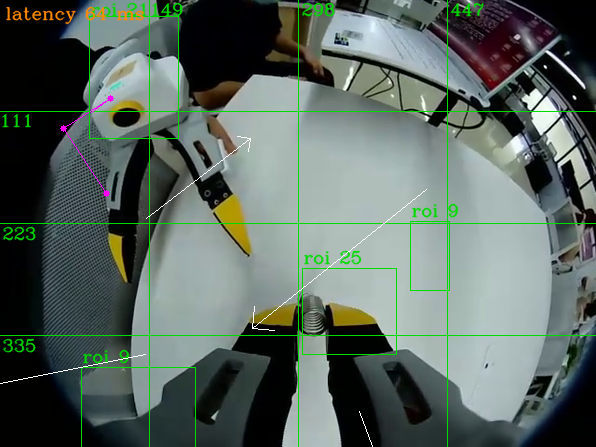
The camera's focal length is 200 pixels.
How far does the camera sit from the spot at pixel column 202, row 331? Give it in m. 0.17 meters
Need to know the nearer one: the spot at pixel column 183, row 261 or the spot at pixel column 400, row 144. The spot at pixel column 183, row 261
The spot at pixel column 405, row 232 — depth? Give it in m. 0.23 meters
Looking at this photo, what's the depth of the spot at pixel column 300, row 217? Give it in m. 0.22 meters
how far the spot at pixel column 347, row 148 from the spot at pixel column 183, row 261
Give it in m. 0.26 meters
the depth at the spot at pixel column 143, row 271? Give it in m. 0.18 meters
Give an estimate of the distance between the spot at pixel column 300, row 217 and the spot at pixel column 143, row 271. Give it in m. 0.21 meters
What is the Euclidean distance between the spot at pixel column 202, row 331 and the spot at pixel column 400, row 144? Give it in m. 0.39 meters
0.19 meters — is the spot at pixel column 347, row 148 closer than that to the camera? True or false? False
